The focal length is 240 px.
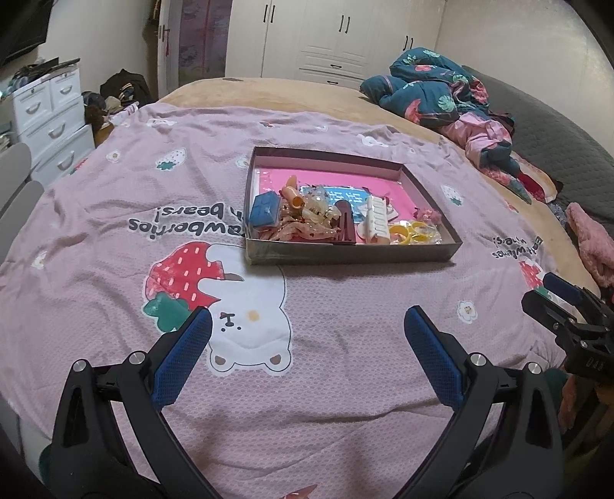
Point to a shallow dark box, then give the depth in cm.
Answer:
[345,256], 26.6 cm

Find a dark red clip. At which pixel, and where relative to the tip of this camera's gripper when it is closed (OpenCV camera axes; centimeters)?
(344, 223), offset (4.9, -6.3, 17.1)

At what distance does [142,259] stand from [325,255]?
21.3 centimetres

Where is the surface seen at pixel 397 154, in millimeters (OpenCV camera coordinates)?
(232, -229, 541)

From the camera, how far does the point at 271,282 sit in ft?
0.81

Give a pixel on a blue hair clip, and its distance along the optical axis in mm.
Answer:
[264,210], 270 mm

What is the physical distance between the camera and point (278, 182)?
37.5cm

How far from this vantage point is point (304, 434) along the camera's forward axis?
0.14m

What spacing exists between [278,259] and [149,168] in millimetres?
300

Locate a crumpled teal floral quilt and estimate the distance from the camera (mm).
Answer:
[441, 92], 891 mm

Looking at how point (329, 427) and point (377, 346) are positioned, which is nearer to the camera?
point (329, 427)

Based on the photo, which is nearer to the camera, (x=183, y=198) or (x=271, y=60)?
(x=183, y=198)

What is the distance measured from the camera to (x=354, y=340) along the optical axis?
20.9 cm

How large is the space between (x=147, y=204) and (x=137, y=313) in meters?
0.18

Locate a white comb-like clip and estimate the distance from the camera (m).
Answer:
(377, 220), 0.291 m

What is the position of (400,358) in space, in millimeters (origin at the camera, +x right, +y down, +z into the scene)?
(92, 112, 200)

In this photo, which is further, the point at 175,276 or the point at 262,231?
the point at 262,231

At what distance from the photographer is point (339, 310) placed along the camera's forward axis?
23.1 centimetres

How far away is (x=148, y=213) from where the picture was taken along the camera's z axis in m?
0.27

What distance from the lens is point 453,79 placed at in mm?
870

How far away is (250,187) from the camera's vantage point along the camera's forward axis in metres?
0.32

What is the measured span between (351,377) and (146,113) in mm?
810
